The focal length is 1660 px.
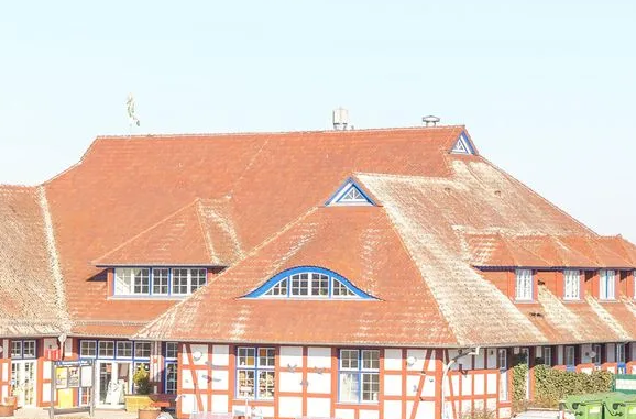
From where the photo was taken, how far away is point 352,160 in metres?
62.0

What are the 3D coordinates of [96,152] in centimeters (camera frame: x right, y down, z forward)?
(-881, -227, 6671)

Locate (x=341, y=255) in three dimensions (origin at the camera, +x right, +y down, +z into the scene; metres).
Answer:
(0.73, 1.42, 51.12)

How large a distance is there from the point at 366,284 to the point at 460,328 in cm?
343

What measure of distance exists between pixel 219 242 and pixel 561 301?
38.8 ft

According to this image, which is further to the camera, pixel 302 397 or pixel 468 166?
pixel 468 166

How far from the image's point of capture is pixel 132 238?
195 feet

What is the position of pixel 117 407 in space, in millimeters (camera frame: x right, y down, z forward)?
(-6771, 6688, 56233)

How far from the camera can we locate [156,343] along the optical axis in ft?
183

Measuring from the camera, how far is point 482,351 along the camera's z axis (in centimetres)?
4988

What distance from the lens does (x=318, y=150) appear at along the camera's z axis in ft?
206

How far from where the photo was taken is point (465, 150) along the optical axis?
6302cm

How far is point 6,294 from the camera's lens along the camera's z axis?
55440 mm

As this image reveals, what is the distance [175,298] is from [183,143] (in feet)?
35.5

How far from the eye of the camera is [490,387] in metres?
50.2

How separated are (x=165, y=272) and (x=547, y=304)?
12979mm

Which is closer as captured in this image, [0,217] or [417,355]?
[417,355]

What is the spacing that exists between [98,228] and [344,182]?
11.3 m

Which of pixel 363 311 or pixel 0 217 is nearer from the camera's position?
pixel 363 311

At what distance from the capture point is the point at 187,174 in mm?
63520

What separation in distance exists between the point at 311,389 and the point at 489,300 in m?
6.57
